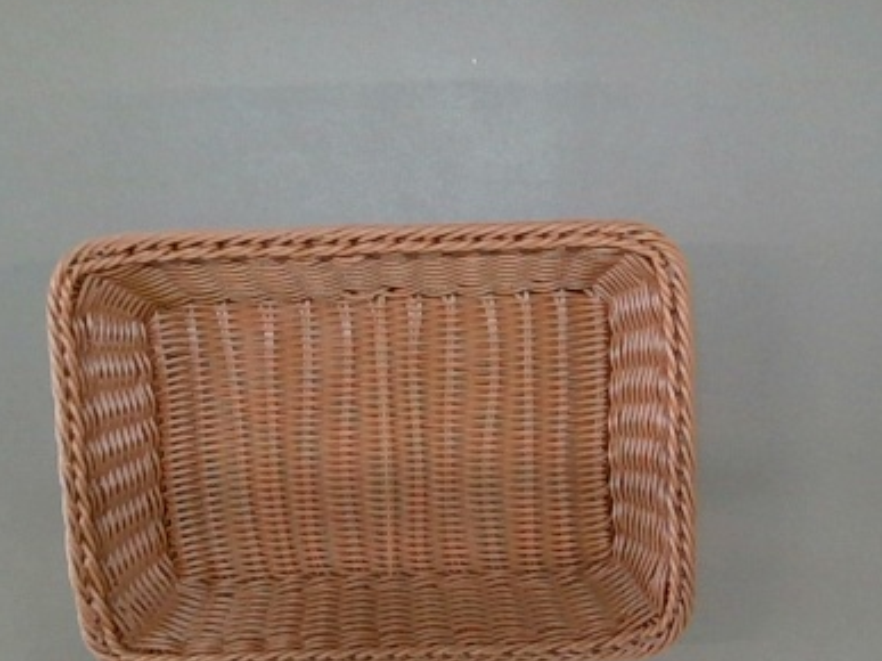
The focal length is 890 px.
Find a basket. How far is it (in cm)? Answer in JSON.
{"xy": [356, 447], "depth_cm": 53.4}
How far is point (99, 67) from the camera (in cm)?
51.0
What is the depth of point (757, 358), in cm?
53.7
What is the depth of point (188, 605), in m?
0.526
